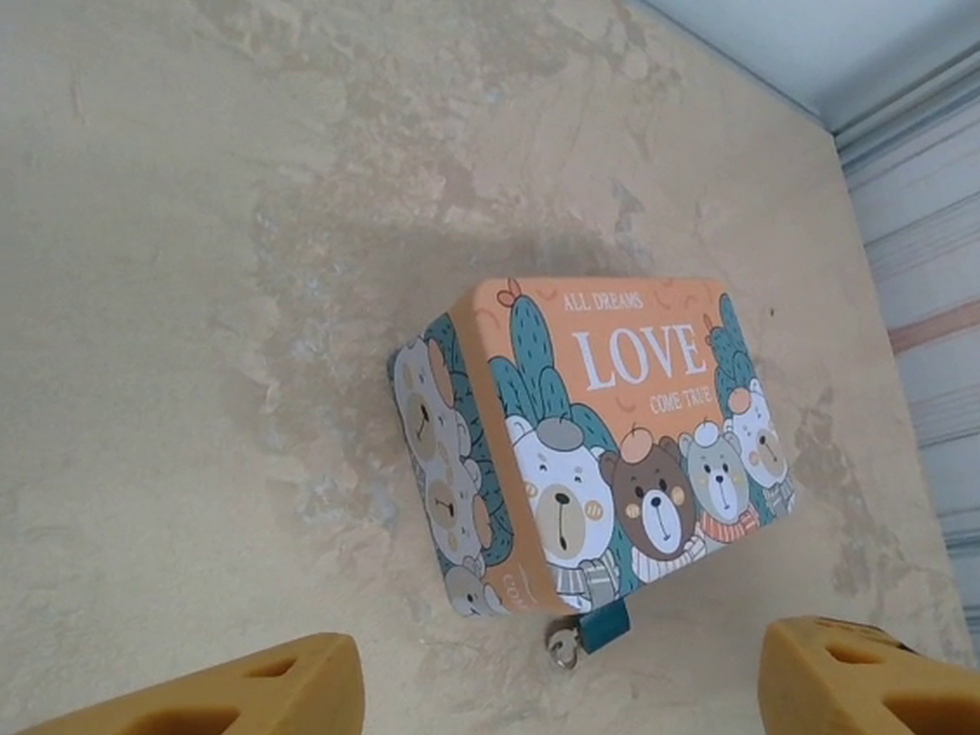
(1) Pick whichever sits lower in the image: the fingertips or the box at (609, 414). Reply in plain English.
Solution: In the image, the fingertips appear lower than the box at (609, 414).
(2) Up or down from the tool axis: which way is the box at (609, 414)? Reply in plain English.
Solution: It's down in the gripper's frame.
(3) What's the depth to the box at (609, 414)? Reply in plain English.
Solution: Looks like 280 millimeters.
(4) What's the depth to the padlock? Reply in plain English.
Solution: Looks like 324 millimeters.
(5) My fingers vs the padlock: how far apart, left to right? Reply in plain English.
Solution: That's 20 millimeters to the right.
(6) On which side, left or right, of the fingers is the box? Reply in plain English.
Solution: Right!
